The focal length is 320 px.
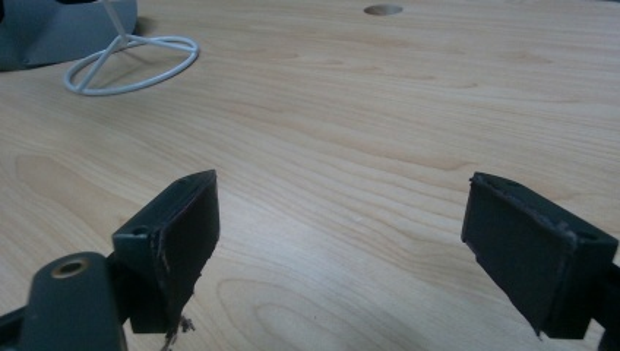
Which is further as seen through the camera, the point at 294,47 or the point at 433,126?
the point at 294,47

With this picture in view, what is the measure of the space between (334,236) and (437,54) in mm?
227

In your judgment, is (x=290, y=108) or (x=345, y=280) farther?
(x=290, y=108)

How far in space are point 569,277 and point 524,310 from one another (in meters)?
0.016

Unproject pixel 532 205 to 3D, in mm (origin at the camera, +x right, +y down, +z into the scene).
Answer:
(53, 7, 75)

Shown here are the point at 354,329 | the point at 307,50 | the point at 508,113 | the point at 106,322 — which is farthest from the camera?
the point at 307,50

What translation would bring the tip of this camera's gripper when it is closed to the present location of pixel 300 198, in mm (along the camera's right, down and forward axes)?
(-14, 4, 63)

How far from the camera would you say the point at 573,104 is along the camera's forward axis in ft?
0.713

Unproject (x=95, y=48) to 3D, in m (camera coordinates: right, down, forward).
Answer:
(-0.259, -0.155, 0.382)

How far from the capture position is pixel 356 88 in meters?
0.260

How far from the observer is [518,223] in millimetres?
76

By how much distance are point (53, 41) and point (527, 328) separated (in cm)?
50.7

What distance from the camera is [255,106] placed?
0.253 metres

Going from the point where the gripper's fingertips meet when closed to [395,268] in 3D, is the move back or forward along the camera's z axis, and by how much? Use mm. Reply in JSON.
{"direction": "forward", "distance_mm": 27}

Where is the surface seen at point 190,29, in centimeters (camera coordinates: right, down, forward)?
(-15.5, -19.2, 41.4)

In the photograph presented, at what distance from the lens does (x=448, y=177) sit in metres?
0.177

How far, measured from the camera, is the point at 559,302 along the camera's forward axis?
6.6 cm

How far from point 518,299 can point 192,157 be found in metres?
0.192

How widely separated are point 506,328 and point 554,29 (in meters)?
0.332

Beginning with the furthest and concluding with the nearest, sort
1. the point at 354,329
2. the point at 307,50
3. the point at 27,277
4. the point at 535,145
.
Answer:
1. the point at 307,50
2. the point at 535,145
3. the point at 27,277
4. the point at 354,329

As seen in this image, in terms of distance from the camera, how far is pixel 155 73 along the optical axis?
1.050 feet

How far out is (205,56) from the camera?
0.341 metres

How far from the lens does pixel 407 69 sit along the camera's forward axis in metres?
0.278

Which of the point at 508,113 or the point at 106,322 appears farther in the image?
the point at 508,113

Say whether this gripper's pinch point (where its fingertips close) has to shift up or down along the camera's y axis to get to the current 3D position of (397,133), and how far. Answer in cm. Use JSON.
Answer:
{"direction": "up", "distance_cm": 3.6}

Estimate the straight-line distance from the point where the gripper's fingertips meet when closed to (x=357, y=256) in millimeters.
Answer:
45
